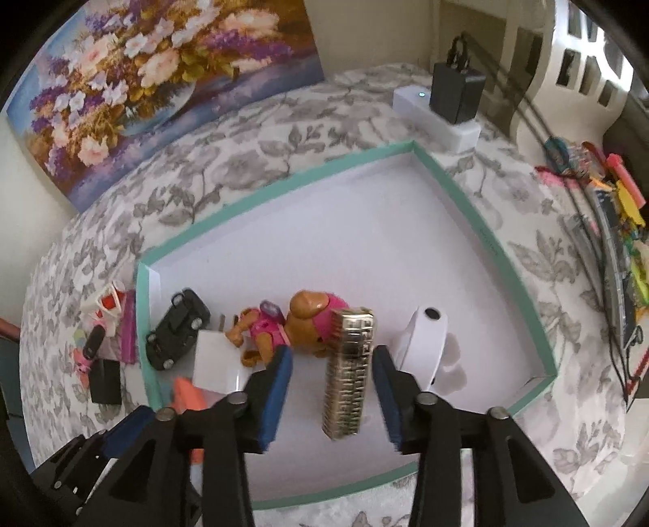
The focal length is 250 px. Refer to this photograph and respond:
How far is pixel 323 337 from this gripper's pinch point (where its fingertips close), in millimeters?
15

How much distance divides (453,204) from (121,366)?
1.216ft

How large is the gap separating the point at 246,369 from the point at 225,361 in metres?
0.016

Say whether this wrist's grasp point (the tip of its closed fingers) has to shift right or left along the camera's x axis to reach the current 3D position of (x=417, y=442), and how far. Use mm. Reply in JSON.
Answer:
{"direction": "right", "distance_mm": 25}

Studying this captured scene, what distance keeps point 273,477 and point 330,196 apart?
239 mm

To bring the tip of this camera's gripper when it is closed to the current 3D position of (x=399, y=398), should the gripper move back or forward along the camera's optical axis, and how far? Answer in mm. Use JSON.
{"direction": "back", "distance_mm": 52}

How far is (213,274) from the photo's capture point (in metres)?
0.206

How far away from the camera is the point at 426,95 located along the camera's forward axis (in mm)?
225

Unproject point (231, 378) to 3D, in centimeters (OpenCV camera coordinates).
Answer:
(-6.4, 6.1, 14.7)

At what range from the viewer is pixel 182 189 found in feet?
0.864

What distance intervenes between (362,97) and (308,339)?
0.336m

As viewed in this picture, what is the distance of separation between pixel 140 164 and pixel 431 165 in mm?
477

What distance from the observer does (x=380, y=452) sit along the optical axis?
140mm

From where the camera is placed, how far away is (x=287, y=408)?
0.160 m

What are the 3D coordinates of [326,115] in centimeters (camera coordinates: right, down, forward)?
(-0.3, -22.1, 27.0)

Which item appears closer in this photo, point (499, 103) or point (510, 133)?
point (510, 133)

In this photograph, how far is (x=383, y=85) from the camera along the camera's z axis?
0.290 meters

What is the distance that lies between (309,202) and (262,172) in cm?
7.9

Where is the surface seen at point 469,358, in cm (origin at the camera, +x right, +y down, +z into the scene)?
(10.0, 5.2, 15.3)

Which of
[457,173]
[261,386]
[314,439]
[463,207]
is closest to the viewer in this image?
[261,386]

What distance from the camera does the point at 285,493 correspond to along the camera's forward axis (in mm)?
136

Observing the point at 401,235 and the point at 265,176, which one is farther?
the point at 265,176

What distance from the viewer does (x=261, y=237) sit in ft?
0.691

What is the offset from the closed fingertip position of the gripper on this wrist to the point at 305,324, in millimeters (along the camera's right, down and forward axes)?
(-15, -14, 13)

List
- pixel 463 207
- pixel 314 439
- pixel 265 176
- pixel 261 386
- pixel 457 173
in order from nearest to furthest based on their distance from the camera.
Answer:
pixel 261 386, pixel 314 439, pixel 463 207, pixel 457 173, pixel 265 176

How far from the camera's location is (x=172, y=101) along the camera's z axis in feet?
0.862
